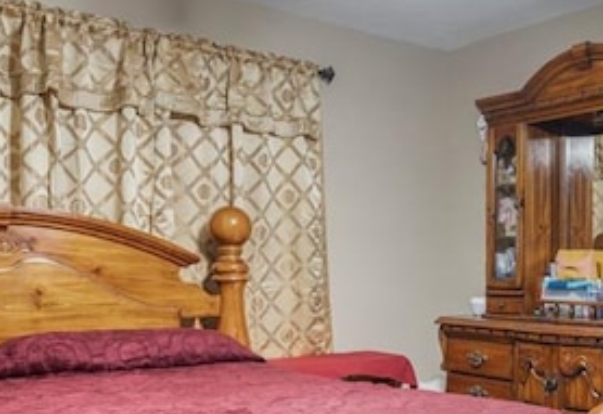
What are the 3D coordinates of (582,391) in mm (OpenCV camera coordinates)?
(1129, 742, 2928)

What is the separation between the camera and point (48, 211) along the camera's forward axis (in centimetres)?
325

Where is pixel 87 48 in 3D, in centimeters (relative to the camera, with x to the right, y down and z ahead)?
(-84, -63, 347)

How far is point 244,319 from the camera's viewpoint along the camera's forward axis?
141 inches

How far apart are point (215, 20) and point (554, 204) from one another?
71.8 inches

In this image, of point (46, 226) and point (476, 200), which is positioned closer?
point (46, 226)

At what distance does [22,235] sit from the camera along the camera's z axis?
3179 millimetres

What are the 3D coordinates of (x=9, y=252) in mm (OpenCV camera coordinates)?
(-1057, 185, 3144)

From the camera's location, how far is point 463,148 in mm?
4437

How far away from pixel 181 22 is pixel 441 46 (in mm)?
1522

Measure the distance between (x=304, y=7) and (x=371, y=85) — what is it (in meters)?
0.57

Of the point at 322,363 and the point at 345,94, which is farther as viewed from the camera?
the point at 345,94

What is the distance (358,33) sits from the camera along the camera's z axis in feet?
14.2

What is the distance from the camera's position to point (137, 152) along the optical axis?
3.51 m

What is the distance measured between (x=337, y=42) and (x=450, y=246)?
1278mm

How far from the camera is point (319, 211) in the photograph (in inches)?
155

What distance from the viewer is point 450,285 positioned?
4.39 metres

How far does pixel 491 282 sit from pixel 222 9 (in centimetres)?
183

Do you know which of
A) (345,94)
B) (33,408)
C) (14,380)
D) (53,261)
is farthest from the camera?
(345,94)

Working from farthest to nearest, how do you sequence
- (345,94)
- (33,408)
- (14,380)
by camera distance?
(345,94), (14,380), (33,408)

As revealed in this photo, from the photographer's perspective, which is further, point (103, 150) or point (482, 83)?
point (482, 83)

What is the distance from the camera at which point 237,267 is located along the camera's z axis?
3.58 meters

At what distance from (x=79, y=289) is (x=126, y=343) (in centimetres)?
47
